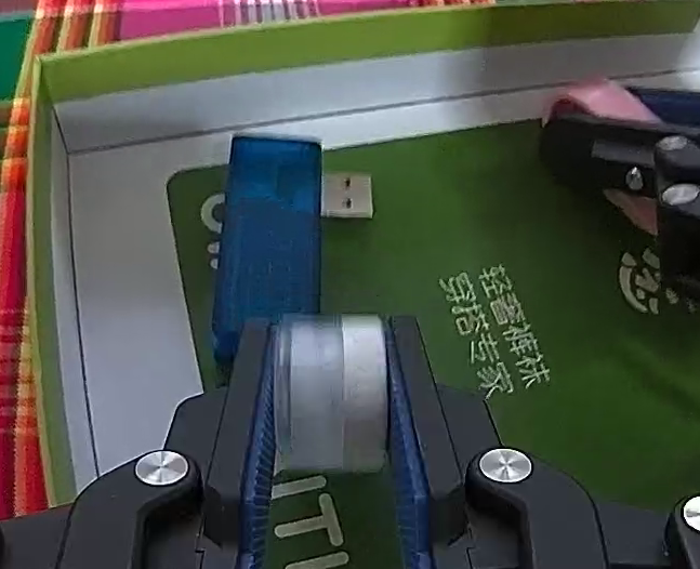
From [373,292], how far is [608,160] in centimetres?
6.4

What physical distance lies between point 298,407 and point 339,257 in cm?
5.6

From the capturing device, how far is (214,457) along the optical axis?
0.085 m

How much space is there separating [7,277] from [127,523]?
3.80 inches

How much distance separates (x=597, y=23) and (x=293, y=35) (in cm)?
9.3

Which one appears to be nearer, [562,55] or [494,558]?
[494,558]

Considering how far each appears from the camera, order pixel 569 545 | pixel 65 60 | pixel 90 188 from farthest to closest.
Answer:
1. pixel 90 188
2. pixel 65 60
3. pixel 569 545

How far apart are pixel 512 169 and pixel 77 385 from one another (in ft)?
0.405

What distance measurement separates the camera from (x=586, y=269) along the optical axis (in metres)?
0.166

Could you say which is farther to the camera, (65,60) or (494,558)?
(65,60)

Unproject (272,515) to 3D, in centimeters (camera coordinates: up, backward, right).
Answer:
(-4.7, -12.8, -1.5)

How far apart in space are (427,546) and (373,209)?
0.338 feet

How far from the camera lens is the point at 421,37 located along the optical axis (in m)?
0.162

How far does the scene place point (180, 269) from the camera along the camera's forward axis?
0.495 feet

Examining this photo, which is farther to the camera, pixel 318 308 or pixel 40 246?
pixel 318 308

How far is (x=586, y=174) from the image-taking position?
0.161m

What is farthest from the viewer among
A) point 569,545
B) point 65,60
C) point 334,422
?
point 65,60

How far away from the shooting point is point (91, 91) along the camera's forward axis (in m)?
0.145

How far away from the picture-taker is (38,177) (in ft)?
0.405

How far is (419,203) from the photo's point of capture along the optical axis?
16.8cm

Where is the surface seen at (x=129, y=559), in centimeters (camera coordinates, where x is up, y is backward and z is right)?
(-3.1, -6.6, -2.3)

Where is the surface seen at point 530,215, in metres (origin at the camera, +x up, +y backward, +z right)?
(0.017, -0.171, 0.048)

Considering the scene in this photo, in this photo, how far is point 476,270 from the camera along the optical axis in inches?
6.34
